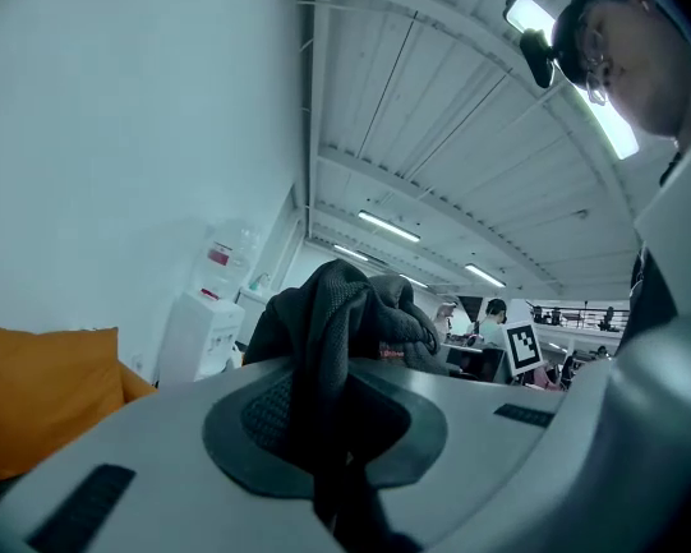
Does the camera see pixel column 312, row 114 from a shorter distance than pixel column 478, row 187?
yes
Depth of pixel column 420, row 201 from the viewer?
About 2.46 m from the camera.
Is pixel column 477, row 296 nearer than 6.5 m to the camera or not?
yes
